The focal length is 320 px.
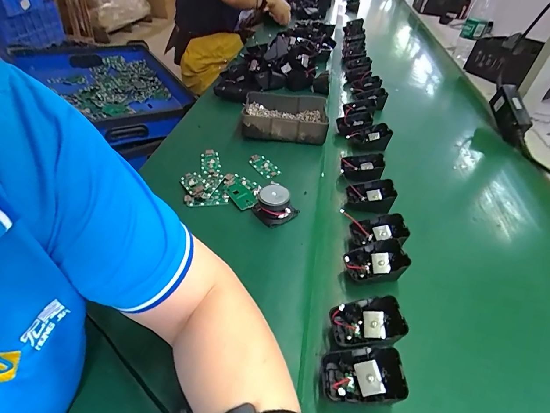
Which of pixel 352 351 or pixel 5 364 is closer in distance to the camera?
pixel 5 364

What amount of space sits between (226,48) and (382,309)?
3.972 feet

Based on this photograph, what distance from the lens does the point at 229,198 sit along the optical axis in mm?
475

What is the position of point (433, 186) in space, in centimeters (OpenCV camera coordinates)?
(48.5, -6.0, 98.3)

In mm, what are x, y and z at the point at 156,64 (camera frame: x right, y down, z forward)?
(-448, -538, 1215)

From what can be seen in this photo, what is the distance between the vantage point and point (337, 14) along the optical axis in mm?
1632

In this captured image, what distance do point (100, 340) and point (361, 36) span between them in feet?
3.563

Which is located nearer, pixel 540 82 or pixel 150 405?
pixel 150 405

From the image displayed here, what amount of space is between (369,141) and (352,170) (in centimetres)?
10.6

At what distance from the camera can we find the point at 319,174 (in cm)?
54.8

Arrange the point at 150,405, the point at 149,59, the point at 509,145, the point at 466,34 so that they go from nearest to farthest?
the point at 150,405 < the point at 509,145 < the point at 466,34 < the point at 149,59

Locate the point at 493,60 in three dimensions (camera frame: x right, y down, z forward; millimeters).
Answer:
(629, -419, 924)

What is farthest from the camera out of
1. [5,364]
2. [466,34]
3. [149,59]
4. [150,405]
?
[149,59]

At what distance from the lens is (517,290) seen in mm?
648

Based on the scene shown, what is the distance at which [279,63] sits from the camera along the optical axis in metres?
0.793

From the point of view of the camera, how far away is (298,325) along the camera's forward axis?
0.338 metres

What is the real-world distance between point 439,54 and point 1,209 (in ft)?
4.746

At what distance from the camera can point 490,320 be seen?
2.347ft

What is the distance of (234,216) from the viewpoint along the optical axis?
1.502 ft

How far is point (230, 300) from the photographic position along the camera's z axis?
0.876ft

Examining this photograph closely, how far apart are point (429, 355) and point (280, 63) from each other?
34.13 inches

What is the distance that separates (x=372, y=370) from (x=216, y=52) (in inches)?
50.12
